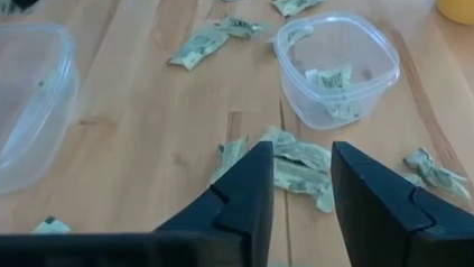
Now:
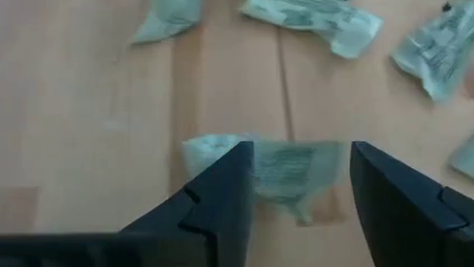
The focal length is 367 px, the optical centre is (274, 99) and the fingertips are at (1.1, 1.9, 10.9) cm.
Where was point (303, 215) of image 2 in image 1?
out of view
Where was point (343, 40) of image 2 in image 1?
[323, 200]
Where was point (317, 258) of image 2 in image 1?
out of view
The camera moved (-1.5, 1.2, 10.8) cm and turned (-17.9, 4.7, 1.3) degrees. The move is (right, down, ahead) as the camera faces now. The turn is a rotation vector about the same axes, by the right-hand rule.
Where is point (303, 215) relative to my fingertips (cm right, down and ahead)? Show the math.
Same point in image 1: out of view, so can't triangulate
Depth: about 12.7 cm
Right of the camera = (x - centre x) * depth / focal length = (303 - 274) * 12.7 / 367 = 1.0 cm
Down from the camera = (y - centre y) * depth / focal length = (215 - 99) * 12.7 / 367 = 4.0 cm
Offset = (right, down, depth) - fingertips = (1.0, 4.0, 12.7) - (1.1, 1.9, 10.9) = (-0.1, 2.1, 1.8) cm
Is that point where the fingertips would close? no
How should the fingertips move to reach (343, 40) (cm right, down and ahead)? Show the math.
Same point in image 1: (323, 200)
Lens distortion: small
With the camera's turn undone = (323, 200) rotated by (17.9, -4.7, -1.3) degrees = (292, 82)
Parallax in x = 292 - 343 = -51 px
Pixels from centre = 292 - 274 = 18 px
Depth = (focal length * move right - pixels from centre * move ahead) / parallax = (367 * (-1.5) - 18 * 10.8) / (-51) = (-550.5 - 194.4) / (-51) = -744.9 / (-51) = 14.6 cm
Right of the camera = (x - centre x) * depth / focal length = (343 - 274) * 14.6 / 367 = 2.7 cm
Down from the camera = (y - centre y) * depth / focal length = (40 - 99) * 14.6 / 367 = -2.3 cm
Offset = (right, down, depth) - fingertips = (2.7, -2.3, 14.6) - (1.1, 1.9, 10.9) = (1.6, -4.2, 3.7) cm
Is that point where the fingertips would close? no
